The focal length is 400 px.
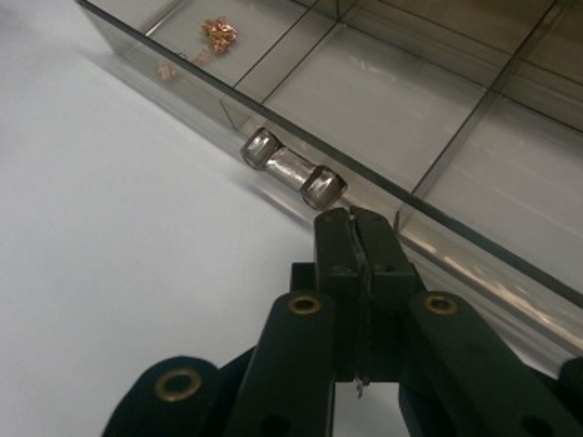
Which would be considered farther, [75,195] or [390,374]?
[75,195]

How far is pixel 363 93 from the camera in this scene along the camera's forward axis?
5.99 inches

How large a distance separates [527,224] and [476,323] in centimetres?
7.5

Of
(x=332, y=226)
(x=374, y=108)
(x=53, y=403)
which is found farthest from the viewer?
(x=374, y=108)

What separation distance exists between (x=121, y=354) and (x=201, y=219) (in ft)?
0.16

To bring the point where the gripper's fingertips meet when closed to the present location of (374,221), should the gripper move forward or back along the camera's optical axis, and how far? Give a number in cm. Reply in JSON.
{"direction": "back", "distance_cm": 1.9}

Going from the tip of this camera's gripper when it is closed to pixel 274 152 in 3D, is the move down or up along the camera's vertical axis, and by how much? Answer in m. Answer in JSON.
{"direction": "up", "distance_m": 0.027}

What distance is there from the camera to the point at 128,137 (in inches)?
6.38

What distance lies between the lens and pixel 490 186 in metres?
0.13

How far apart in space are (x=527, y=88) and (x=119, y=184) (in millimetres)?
156

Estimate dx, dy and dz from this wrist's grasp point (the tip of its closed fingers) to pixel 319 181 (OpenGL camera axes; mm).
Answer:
(-7, 18, -6)

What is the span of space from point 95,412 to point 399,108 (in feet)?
0.47

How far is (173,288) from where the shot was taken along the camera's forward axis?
132 mm

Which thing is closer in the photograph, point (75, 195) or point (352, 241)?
point (352, 241)

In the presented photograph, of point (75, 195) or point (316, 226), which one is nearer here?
point (316, 226)

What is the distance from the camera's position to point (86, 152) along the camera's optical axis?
0.532 ft

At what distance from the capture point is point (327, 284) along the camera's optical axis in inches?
2.92

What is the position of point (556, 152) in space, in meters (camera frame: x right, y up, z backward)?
(0.090, 0.023, -0.129)

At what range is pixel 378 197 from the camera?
0.10m

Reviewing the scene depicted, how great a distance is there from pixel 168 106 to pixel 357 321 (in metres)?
0.13

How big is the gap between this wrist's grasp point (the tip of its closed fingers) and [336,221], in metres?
0.02

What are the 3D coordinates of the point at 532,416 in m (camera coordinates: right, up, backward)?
(0.028, -0.023, -0.045)

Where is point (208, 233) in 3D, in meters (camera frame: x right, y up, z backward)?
(-0.028, -0.005, -0.138)

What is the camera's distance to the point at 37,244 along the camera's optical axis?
148 millimetres

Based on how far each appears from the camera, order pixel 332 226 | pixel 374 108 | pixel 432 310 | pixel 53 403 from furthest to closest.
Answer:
1. pixel 374 108
2. pixel 53 403
3. pixel 332 226
4. pixel 432 310

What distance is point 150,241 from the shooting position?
0.462 feet

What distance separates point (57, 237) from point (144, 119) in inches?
2.21
